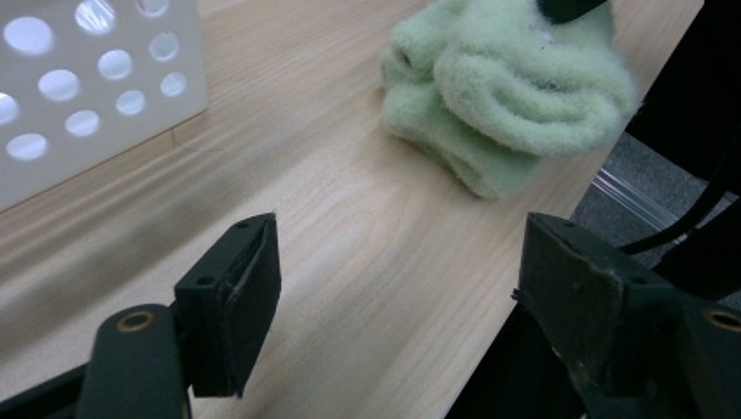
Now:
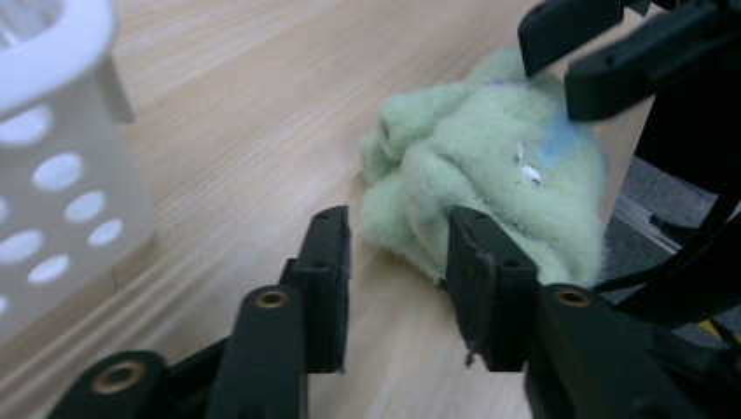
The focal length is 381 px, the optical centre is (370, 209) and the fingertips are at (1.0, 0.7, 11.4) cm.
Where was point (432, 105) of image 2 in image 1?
[434, 21]
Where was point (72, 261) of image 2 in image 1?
[147, 101]
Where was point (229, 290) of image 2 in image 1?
[265, 158]
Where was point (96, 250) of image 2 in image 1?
[166, 100]
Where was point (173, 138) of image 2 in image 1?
[224, 44]
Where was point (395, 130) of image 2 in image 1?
[414, 52]
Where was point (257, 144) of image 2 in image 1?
[295, 54]
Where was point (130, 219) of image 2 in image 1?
[191, 81]
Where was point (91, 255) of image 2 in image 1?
[161, 104]
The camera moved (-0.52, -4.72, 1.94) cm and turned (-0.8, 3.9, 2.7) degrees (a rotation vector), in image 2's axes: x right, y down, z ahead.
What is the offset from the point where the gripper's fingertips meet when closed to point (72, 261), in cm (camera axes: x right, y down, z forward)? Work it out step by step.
In image 1: (147, 101)
Lens distortion: small
With the camera's turn undone = (147, 101) rotated by (0.8, -3.9, -2.7) degrees = (104, 102)
Parallax in y = 102 - 261 = -159 px
Pixels from centre = 102 - 209 = -107 px
Depth = (focal length * move down - pixels from centre * move ahead) / parallax = (381 * (-4.72) - (-107) * 1.94) / (-159) = (-1798.32 - (-207.58)) / (-159) = -1590.74 / (-159) = 10.0 cm
Right of the camera = (x - centre x) * depth / focal length = (72 - 370) * 10.0 / 381 = -7.8 cm
Down from the camera = (y - centre y) * depth / focal length = (261 - 209) * 10.0 / 381 = 1.4 cm
Offset = (right, down, depth) - fingertips = (-7.8, 1.4, 10.0) - (1.0, 0.7, 11.4) = (-8.8, 0.7, -1.4) cm
Would closing now pinch that exact spot? no
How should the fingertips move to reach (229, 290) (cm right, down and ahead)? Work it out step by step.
In image 1: (265, 158)
Lens distortion: small
With the camera's turn undone = (265, 158) rotated by (0.8, -3.9, -2.7) degrees = (234, 157)
Parallax in y = 157 - 290 = -133 px
Pixels from centre = 157 - 209 = -52 px
Depth = (focal length * move down - pixels from centre * move ahead) / parallax = (381 * (-4.72) - (-52) * 1.94) / (-133) = (-1798.32 - (-100.88)) / (-133) = -1697.44 / (-133) = 12.8 cm
Right of the camera = (x - centre x) * depth / focal length = (229 - 370) * 12.8 / 381 = -4.7 cm
Down from the camera = (y - centre y) * depth / focal length = (290 - 209) * 12.8 / 381 = 2.7 cm
Offset = (right, down, depth) - fingertips = (-4.7, 2.7, 12.8) - (1.0, 0.7, 11.4) = (-5.7, 2.0, 1.4) cm
Would closing now pinch that exact spot? no
